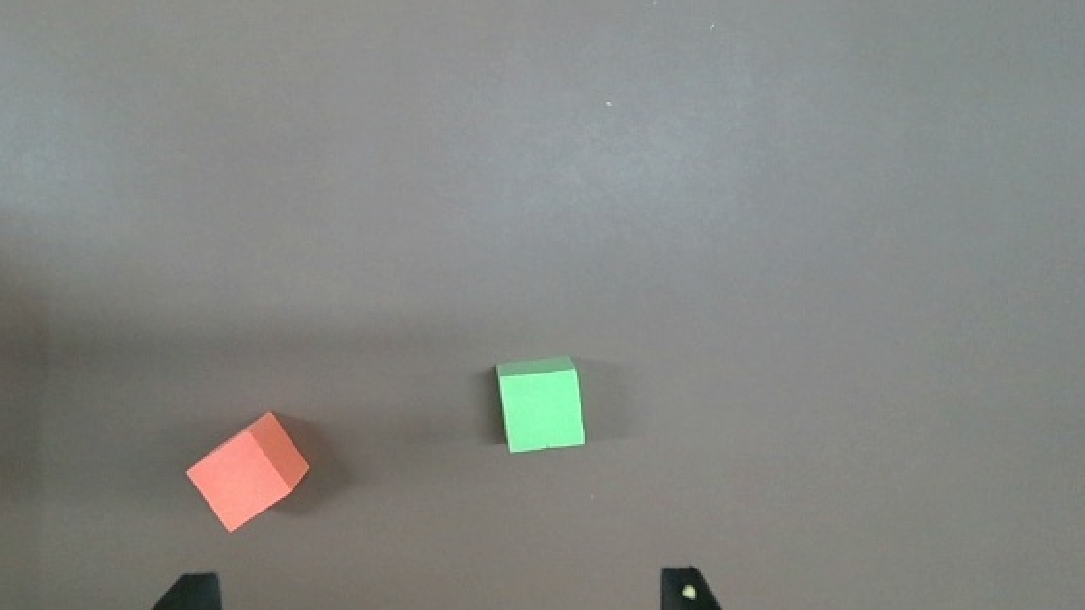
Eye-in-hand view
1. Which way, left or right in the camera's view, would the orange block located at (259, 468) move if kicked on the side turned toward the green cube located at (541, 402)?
Left
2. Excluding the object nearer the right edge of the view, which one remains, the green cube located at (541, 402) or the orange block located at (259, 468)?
The orange block
